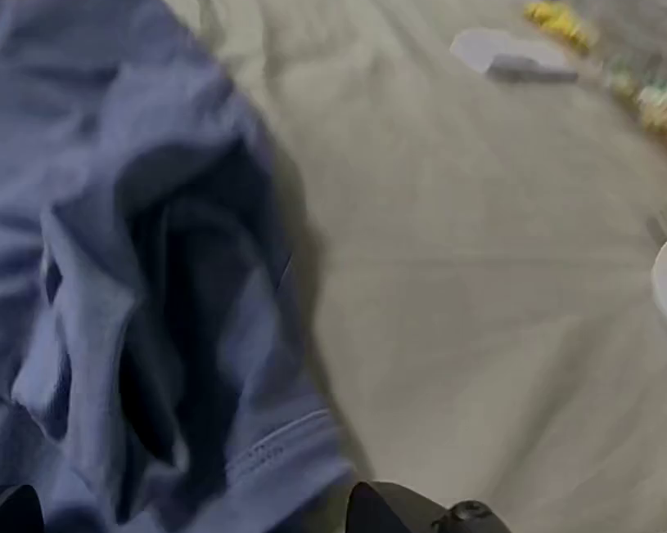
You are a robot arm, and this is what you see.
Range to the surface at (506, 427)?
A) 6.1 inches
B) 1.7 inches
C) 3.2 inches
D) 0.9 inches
A
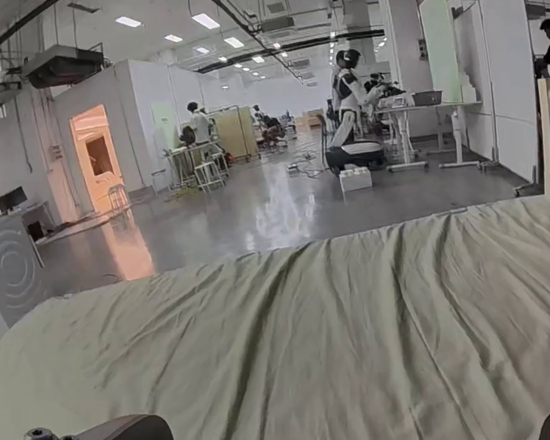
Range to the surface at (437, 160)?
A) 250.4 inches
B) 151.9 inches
B
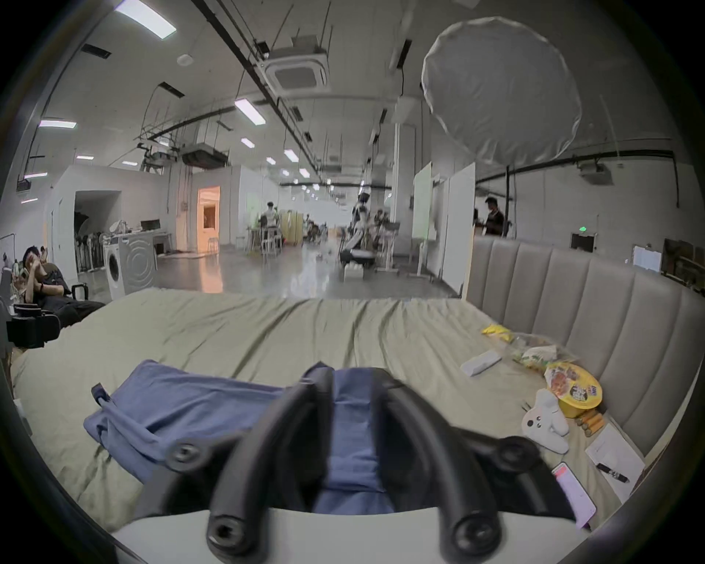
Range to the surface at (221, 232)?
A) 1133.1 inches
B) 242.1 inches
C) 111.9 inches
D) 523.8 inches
B
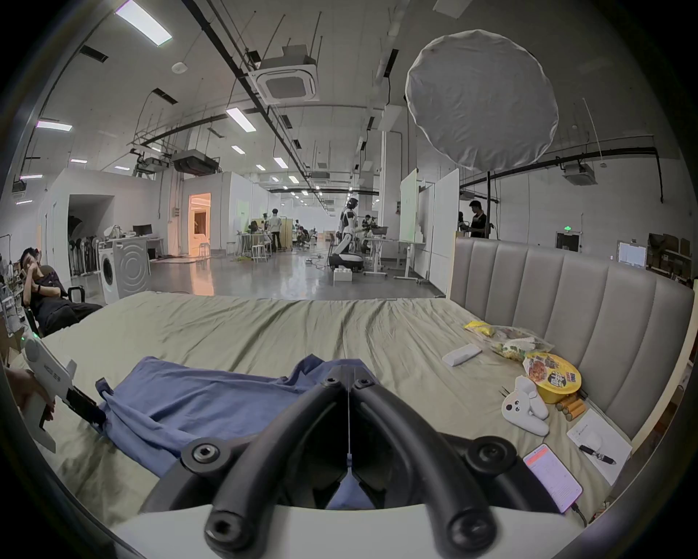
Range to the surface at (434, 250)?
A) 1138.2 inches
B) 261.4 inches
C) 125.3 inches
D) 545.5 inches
C
